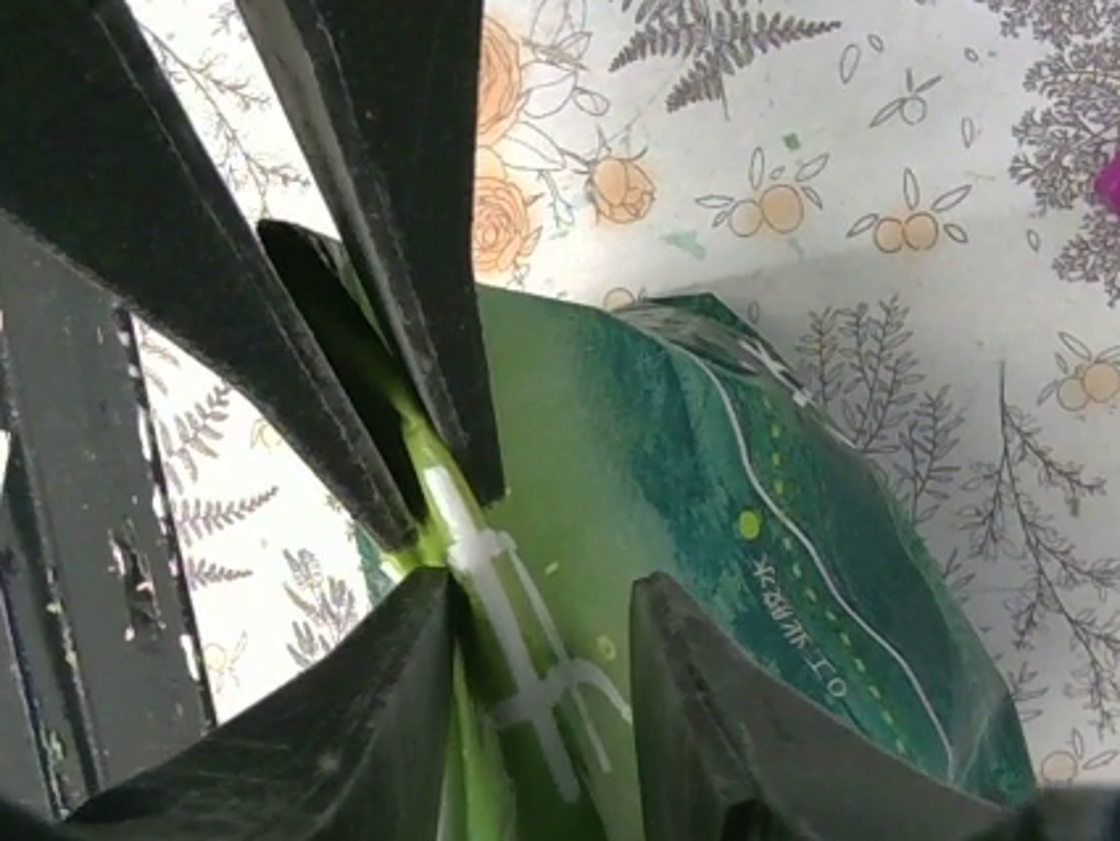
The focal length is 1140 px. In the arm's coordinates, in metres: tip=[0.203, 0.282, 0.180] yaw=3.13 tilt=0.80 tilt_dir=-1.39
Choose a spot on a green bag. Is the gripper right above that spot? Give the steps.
Green bag: pixel (681, 467)
Spot straight below the gripper: (542, 593)
Offset right in the picture ≈ 0.015 m
Offset up in the picture ≈ 0.013 m
Picture right, in the arm's axes = (cos(yaw), sin(yaw)) = (cos(3.13), sin(3.13)) = (-1.000, 0.012)
Picture up, in the arm's axes = (-sin(yaw), cos(yaw)) = (-0.012, -1.000)
Move = offset right × picture right + offset up × picture up = 0.015 × (-1.000, 0.012) + 0.013 × (-0.012, -1.000) = (-0.015, -0.013) m
New position = tip + move = (0.203, 0.282) + (-0.015, -0.013) = (0.188, 0.269) m
Distance to move = √((-0.015)² + (-0.013)²) = 0.01985 m
Lined up (within 0.02 m)? 0.01985 < 0.02, so yes
